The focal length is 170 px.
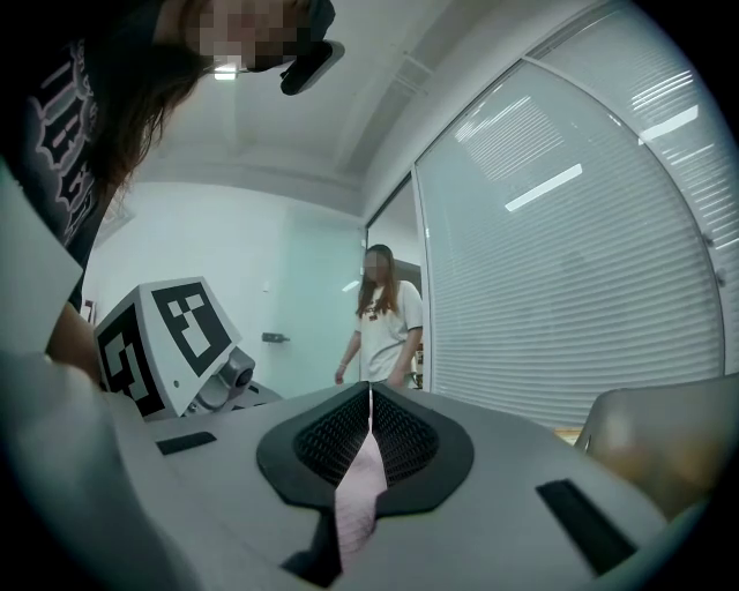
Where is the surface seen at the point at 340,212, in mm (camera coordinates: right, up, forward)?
(-330, 916, 1850)

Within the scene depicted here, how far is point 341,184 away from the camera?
206.9 cm

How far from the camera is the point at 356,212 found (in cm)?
205.1

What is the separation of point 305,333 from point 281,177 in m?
1.844

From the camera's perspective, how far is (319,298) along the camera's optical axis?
1.561m

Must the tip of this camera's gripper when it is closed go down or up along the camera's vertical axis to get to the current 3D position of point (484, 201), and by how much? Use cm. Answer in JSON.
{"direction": "up", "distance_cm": 46.1}

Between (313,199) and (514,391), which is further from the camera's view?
(313,199)

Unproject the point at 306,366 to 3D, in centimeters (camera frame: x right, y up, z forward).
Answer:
(-54.3, -62.7, 139.9)

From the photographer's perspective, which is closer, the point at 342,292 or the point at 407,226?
the point at 342,292

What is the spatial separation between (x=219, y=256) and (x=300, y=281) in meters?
0.789

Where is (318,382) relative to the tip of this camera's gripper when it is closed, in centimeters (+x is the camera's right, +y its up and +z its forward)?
(-44.3, -72.6, 129.9)

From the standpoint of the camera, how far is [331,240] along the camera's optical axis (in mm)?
1727

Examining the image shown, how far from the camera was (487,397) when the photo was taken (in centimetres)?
51.8

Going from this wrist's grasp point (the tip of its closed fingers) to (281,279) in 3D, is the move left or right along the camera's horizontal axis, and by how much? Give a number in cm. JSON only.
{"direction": "left", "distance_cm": 77.9}

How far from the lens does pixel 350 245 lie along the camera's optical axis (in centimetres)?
179.8

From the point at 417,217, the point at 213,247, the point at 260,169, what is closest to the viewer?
the point at 417,217

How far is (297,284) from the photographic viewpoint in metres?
1.505

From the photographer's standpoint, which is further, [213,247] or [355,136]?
[355,136]

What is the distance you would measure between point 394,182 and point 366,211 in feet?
1.901

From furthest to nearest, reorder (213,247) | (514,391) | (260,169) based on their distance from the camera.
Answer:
(260,169), (213,247), (514,391)

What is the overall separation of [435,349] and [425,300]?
256 mm

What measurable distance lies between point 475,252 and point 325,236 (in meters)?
1.438

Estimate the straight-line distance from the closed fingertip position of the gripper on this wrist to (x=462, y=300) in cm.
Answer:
73.0

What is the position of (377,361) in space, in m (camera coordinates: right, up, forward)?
(0.049, -0.436, 1.078)

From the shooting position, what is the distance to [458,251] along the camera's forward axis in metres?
0.754

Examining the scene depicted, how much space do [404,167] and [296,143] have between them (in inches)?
63.49

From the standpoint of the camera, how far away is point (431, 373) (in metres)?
0.787
